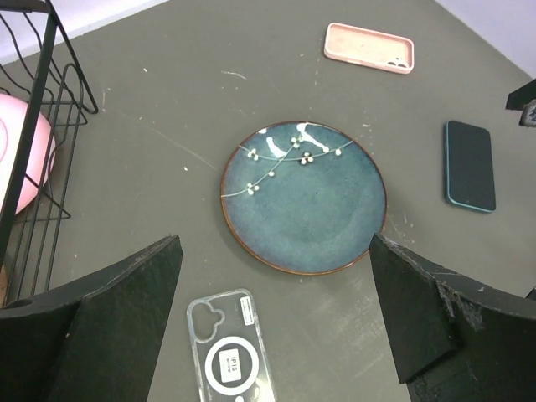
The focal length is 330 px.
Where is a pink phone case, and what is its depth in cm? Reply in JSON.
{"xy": [354, 45], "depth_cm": 56.1}
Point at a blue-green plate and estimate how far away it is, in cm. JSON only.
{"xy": [304, 201], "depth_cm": 42.8}
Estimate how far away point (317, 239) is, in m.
0.407
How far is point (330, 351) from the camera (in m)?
0.367
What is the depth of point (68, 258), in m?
0.382
